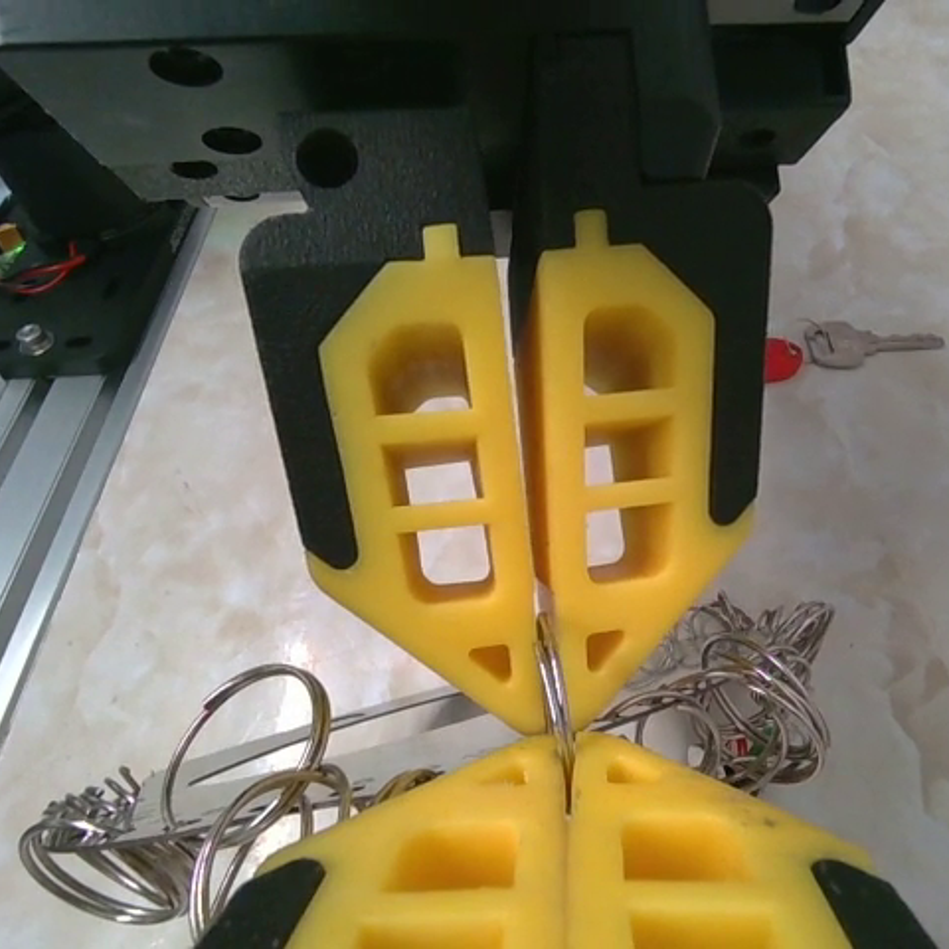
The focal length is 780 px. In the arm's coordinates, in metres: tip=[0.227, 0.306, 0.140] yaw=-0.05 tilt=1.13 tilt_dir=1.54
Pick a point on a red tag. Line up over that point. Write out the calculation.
Red tag: pixel (783, 362)
Where the gripper would land: (591, 944)
Error right in the image ≈ 0.079 m
Error up in the image ≈ 0.194 m
Image right, in the arm's axes = (cos(yaw), sin(yaw)) = (cos(-0.05), sin(-0.05)) = (0.999, -0.050)
Image up, in the arm's axes = (-sin(yaw), cos(yaw)) = (0.050, 0.999)
Move = error right * image right + error up * image up = 0.079 * (0.999, -0.050) + 0.194 * (0.050, 0.999) = (0.089, 0.190) m
New position = tip + move = (0.227, 0.306) + (0.089, 0.190) = (0.316, 0.496) m
Distance to move = sqrt(0.089^2 + 0.190^2) = 0.210 m
Lined up to begin with (within 0.02 m)? 0.210 >= 0.02, so no
